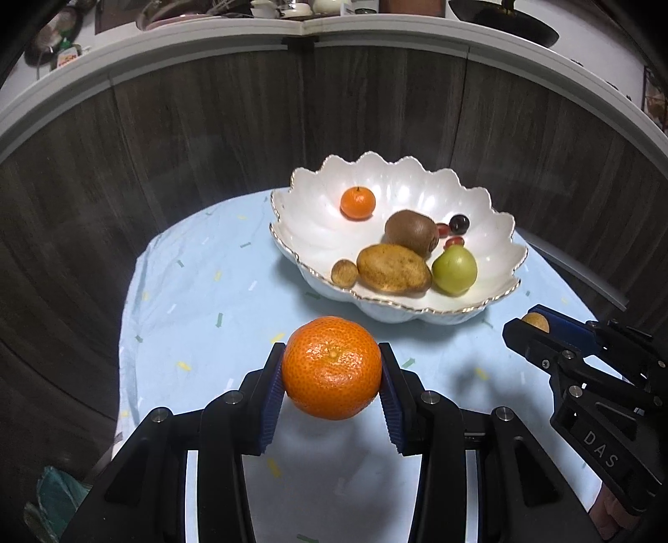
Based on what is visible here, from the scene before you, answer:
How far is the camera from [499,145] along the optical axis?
1.159ft

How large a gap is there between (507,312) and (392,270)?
14.8 centimetres

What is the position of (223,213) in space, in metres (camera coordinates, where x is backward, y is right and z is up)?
(-0.359, -0.165, 0.108)

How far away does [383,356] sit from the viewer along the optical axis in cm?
10.5

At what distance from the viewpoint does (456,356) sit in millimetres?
209

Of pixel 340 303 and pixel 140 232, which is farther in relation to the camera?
pixel 140 232

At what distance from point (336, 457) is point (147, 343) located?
208mm

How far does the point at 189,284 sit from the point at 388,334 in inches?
8.76

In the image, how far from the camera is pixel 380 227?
324 mm

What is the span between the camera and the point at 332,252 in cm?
29.2

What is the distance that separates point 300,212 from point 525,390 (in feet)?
1.027

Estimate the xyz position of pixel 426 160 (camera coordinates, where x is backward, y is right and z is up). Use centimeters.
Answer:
(-47.3, 20.2, 26.1)

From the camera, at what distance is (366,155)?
0.341 metres

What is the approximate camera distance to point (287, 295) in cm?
25.8

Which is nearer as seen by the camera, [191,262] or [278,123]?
[191,262]

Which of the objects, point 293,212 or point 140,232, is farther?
point 140,232

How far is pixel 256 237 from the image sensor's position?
0.319 metres

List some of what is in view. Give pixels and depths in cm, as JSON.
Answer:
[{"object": "mandarin", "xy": [333, 368], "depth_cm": 9.0}]
